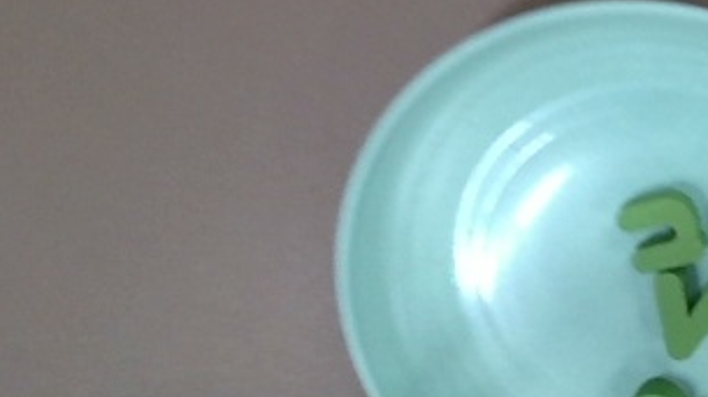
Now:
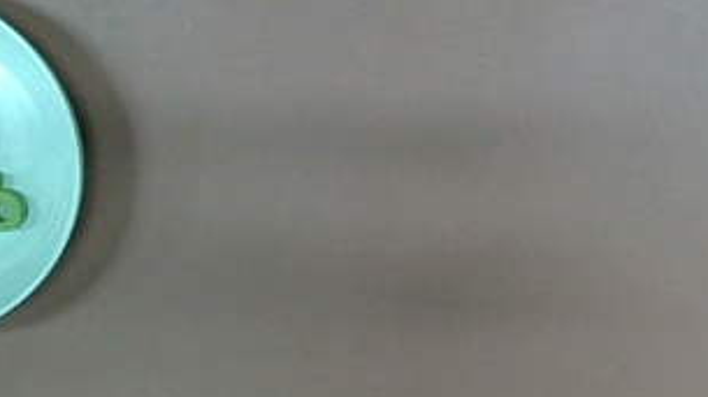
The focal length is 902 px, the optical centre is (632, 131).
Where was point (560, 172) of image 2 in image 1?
hidden
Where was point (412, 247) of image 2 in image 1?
hidden
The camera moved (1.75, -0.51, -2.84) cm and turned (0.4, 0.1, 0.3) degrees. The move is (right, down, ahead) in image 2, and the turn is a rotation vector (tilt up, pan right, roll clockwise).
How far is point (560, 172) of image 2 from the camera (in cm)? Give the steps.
In image 1: hidden, so can't triangulate
Depth ≈ 54.4 cm
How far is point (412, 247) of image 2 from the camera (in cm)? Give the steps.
In image 1: hidden, so can't triangulate
Depth ≈ 54.9 cm
